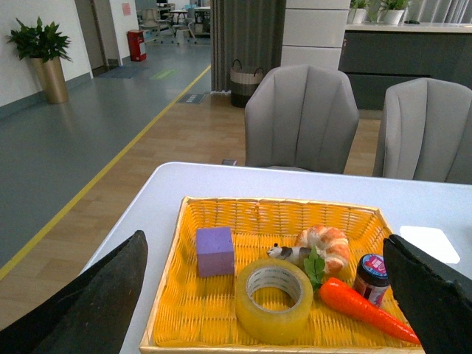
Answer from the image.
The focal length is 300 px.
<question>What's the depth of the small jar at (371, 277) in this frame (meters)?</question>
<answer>0.408 meters</answer>
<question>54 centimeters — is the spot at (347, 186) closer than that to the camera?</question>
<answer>no</answer>
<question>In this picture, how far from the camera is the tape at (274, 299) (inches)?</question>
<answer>18.1 inches</answer>
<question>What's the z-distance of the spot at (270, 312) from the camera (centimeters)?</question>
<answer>38.6 centimeters</answer>
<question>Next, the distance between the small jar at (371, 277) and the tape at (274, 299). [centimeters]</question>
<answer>14.8 centimeters</answer>
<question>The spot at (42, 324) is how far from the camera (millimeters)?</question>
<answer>60 millimeters</answer>
